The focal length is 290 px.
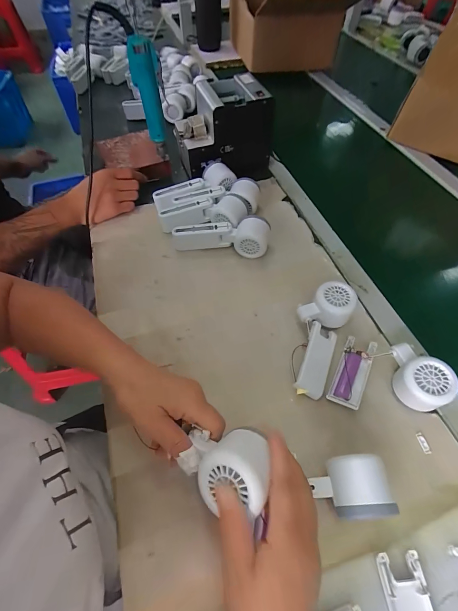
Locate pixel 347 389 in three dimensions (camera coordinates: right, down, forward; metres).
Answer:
(0.151, 0.107, 0.378)

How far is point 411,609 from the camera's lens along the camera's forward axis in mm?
268

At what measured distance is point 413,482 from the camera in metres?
0.336

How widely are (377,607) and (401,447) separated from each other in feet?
0.510

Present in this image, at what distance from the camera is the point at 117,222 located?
578 mm

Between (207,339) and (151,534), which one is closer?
(151,534)

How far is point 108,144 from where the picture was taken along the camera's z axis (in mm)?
656

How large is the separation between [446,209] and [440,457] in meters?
0.665

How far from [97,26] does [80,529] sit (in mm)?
1607

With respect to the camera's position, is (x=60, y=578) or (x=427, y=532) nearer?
(x=60, y=578)

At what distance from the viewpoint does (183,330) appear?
0.450 metres

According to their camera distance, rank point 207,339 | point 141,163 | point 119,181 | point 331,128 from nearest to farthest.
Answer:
point 207,339 → point 119,181 → point 141,163 → point 331,128

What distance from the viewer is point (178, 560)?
0.963 feet

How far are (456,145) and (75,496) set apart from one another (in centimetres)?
91.3

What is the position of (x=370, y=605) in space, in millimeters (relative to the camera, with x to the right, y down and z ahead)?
(131, 279, 275)

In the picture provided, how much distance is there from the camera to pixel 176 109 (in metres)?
0.736

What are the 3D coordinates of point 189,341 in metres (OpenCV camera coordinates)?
(-0.060, 0.055, 0.442)

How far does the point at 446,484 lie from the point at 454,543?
0.054 meters

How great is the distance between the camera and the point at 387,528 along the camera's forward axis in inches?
12.11

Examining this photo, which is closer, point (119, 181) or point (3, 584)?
point (3, 584)

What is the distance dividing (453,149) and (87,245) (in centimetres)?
87.1

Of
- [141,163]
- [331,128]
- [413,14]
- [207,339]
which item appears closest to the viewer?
[207,339]

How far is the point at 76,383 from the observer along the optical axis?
100.3 cm
